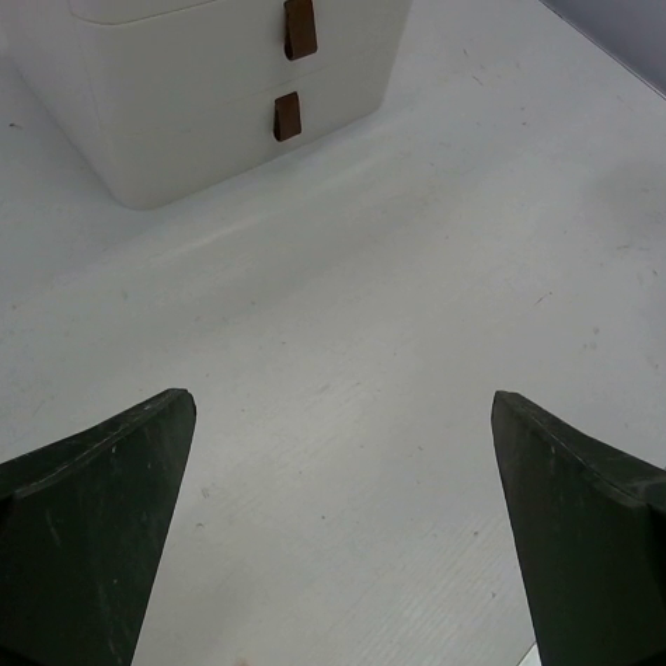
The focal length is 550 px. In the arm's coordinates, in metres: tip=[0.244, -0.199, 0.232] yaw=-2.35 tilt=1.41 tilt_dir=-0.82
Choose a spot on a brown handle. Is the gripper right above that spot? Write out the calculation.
Brown handle: at (296, 42)
Where the gripper would land: (278, 541)
Offset right in the image ≈ -0.021 m (measured in the arm's xy plane; from this camera angle, the point appears right of the landing spot)
Offset up in the image ≈ 0.290 m
Image right, in the arm's axes = (cos(yaw), sin(yaw)) = (cos(-2.35), sin(-2.35)) = (-0.703, -0.711)
Image up, in the arm's axes = (-sin(yaw), cos(yaw)) = (0.711, -0.703)
Move = offset right × image right + offset up × image up = -0.021 × (-0.703, -0.711) + 0.290 × (0.711, -0.703) = (0.221, -0.189) m
Goal = tip + move = (0.244, -0.199) + (0.221, -0.189) = (0.465, -0.388) m
Length of the move = √(0.221² + (-0.189)²) = 0.291 m
Lined up (within 0.02 m)? 0.291 ≥ 0.02, so no
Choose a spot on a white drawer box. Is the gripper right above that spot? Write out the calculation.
White drawer box: at (166, 90)
Where the gripper would land: (278, 541)
Offset right in the image ≈ -0.096 m
Offset up in the image ≈ 0.238 m
Image right, in the arm's axes = (cos(yaw), sin(yaw)) = (cos(-2.35), sin(-2.35)) = (-0.703, -0.711)
Image up, in the arm's axes = (-sin(yaw), cos(yaw)) = (0.711, -0.703)
Move = offset right × image right + offset up × image up = -0.096 × (-0.703, -0.711) + 0.238 × (0.711, -0.703) = (0.237, -0.099) m
Goal = tip + move = (0.244, -0.199) + (0.237, -0.099) = (0.481, -0.298) m
Length of the move = √(0.237² + (-0.099)²) = 0.257 m
Lined up (within 0.02 m)? 0.257 ≥ 0.02, so no
